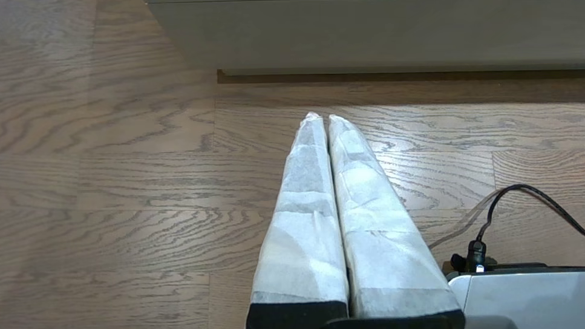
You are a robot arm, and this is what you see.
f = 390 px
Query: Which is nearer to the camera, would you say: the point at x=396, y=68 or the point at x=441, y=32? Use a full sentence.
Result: Depth-wise, of the point at x=396, y=68 and the point at x=441, y=32, the nearer is the point at x=441, y=32.
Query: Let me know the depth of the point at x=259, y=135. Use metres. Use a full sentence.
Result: Looking through the camera, the point at x=259, y=135 is about 0.890 m away.
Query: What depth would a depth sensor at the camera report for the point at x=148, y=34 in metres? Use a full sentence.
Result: Looking through the camera, the point at x=148, y=34 is about 0.941 m away.
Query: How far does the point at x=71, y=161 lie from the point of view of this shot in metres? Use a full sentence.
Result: The estimated depth of the point at x=71, y=161 from the camera is 0.888 m.
